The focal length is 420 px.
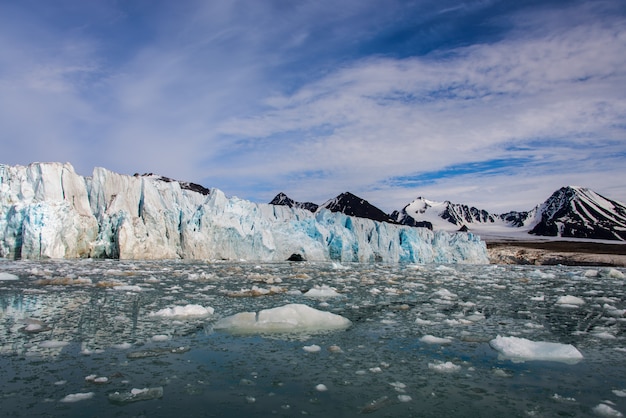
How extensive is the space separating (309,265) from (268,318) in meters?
23.3

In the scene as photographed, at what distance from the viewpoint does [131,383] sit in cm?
407

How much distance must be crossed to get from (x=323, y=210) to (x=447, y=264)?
553 inches

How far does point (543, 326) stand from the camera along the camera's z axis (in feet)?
24.4

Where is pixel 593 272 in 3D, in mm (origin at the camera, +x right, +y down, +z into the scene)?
(18088, 4095, 26891)

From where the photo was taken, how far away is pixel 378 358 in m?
5.14

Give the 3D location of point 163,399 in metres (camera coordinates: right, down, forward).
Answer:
(-1.32, 1.69, 3.69)

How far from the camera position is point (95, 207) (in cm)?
3328

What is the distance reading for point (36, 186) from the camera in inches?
1196

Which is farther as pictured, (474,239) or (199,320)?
(474,239)

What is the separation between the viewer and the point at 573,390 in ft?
13.6

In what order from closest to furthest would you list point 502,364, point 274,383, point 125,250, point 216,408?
point 216,408, point 274,383, point 502,364, point 125,250

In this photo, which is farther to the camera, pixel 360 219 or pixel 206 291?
pixel 360 219

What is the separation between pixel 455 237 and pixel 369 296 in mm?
42600

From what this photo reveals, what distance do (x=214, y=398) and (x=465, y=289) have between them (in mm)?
11983

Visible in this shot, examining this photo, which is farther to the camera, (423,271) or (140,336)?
(423,271)

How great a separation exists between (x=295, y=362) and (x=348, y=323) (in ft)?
8.40

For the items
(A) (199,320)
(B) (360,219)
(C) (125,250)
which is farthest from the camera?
(B) (360,219)

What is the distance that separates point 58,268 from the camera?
1880 centimetres

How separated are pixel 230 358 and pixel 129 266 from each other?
18.5m

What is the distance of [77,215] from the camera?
2986 cm

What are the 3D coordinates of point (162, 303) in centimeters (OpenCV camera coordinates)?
(-332, 209, 921)

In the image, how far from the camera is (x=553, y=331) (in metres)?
6.99
